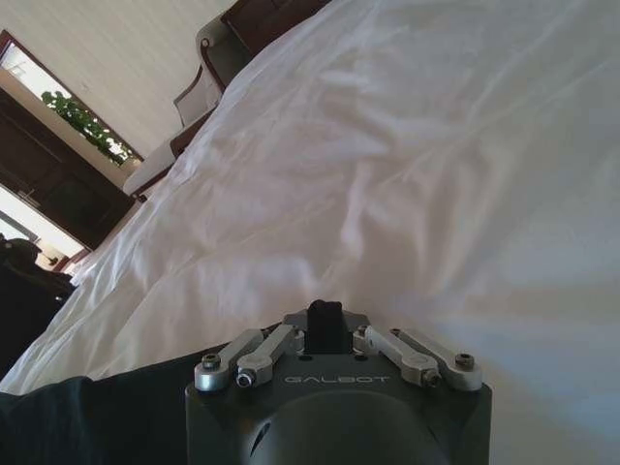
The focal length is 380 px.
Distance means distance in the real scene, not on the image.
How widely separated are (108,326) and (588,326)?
465mm

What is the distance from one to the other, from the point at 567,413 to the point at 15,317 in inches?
149.37

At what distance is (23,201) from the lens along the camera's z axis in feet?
13.82

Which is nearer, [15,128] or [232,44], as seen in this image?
[232,44]

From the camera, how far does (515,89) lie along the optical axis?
29.5cm

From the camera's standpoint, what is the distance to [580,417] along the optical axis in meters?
0.13

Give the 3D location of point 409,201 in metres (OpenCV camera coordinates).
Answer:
(0.071, -0.023, 0.258)

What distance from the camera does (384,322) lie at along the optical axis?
213mm

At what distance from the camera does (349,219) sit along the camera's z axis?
0.997ft

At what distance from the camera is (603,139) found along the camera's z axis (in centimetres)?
18.3

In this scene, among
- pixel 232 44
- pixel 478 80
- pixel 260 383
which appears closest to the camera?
pixel 260 383

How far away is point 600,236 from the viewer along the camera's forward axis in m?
0.15

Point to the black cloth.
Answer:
(88, 418)

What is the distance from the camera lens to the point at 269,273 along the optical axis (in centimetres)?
31.9

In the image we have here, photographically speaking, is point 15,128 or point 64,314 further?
point 15,128

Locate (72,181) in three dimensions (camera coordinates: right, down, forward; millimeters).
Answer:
(-2867, -677, 4638)

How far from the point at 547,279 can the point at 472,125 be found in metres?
0.18

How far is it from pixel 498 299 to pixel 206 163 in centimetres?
65.5
